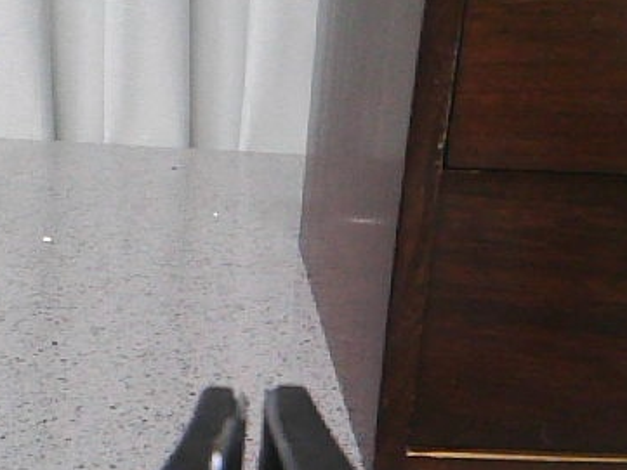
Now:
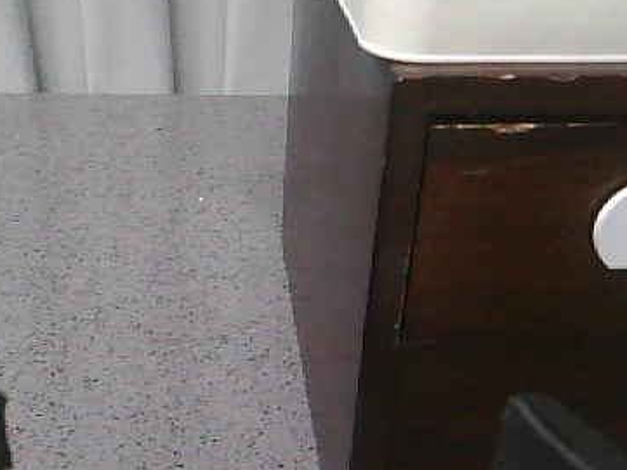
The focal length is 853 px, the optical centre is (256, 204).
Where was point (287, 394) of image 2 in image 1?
[307, 350]
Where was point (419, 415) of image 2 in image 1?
[462, 265]
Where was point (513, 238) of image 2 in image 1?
[563, 44]
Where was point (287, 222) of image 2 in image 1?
[306, 215]
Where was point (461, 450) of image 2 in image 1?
[507, 315]
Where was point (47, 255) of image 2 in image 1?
[56, 242]
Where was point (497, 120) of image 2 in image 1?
out of view
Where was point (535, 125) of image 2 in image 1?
out of view
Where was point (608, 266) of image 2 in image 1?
out of view
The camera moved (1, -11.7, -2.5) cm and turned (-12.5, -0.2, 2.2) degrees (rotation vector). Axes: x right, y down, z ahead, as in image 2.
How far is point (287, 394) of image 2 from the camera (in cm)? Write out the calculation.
Match in image 1: (307, 350)
Lens distortion: small
Without the rotation = (307, 350) rotated by (12.5, 0.2, -2.2) degrees = (311, 160)
Disparity in y = 160 - 394 = -234 px
Pixels from centre = 160 - 204 = -44 px
Depth = (focal length * move down - pixels from centre * move ahead) / disparity = (853 * (-11.7) - (-44) * (-2.5)) / (-234) = (-9980.1 - 110) / (-234) = -10090.1 / (-234) = 43.1 cm
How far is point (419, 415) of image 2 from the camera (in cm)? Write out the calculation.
Match in image 1: (462, 265)
Lens distortion: small
Without the rotation = (462, 265) rotated by (12.5, 0.2, -2.2) degrees = (466, 70)
Disparity in y = 70 - 415 = -345 px
Pixels from centre = 70 - 204 = -134 px
Depth = (focal length * move down - pixels from centre * move ahead) / disparity = (853 * (-11.7) - (-134) * (-2.5)) / (-345) = (-9980.1 - 335) / (-345) = -10315.1 / (-345) = 29.9 cm
